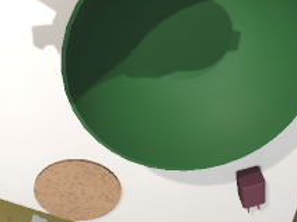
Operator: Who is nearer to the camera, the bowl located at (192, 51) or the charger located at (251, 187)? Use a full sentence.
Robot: Of the bowl located at (192, 51) and the charger located at (251, 187), the shallower in depth is the bowl.
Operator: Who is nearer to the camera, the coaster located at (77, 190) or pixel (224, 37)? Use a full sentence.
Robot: Of the coaster located at (77, 190) and pixel (224, 37), the shallower in depth is pixel (224, 37).
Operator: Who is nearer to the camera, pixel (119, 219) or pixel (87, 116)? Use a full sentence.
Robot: Of pixel (119, 219) and pixel (87, 116), the shallower in depth is pixel (87, 116).
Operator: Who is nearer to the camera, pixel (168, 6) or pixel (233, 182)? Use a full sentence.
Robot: Of pixel (168, 6) and pixel (233, 182), the shallower in depth is pixel (168, 6).
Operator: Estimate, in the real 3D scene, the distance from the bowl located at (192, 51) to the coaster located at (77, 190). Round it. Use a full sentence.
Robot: The distance of the bowl located at (192, 51) from the coaster located at (77, 190) is about 8 inches.
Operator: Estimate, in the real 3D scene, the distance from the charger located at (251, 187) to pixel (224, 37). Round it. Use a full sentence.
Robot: The real-world distance between the charger located at (251, 187) and pixel (224, 37) is approximately 7 inches.
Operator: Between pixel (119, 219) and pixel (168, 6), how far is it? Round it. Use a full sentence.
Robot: As the crow flies, pixel (168, 6) to pixel (119, 219) is 10 inches.
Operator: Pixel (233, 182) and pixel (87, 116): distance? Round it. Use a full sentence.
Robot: Pixel (233, 182) and pixel (87, 116) sit about 8 inches from each other.
